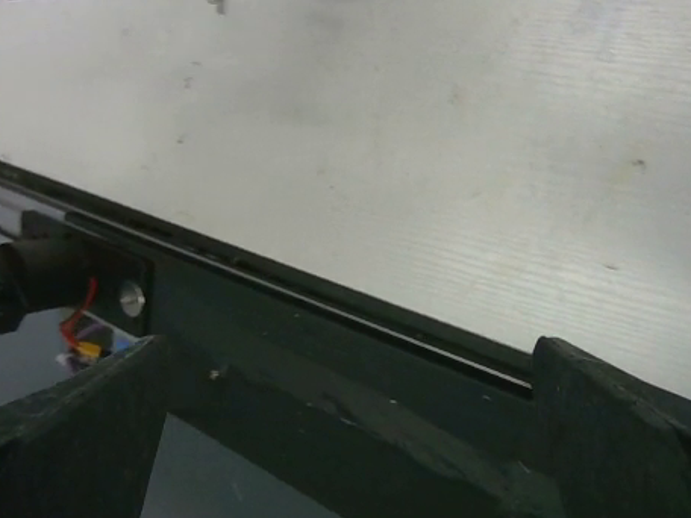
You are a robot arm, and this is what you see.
> Estimate the extra distance from the camera to pixel (79,229) compared with pixel (294,212). Use cm. Digits only.
14.1
> pixel (205,320) or pixel (461,223) nearer to camera
pixel (461,223)
> Of pixel (614,317) and pixel (250,173), which one is farther from the camera?
pixel (250,173)
> dist pixel (614,317) to pixel (79,229), in cm? Digits only.
45.0
> For this image, determine the depth of pixel (135,68). Use cm. Digits only.
47.5
> Any idea how far pixel (461,223) is from pixel (250,173), in cm? Digits only.
16.2
> Taking depth into account, what's the distance between pixel (294,212) and pixel (205,320), in cm? Digits only.
12.7
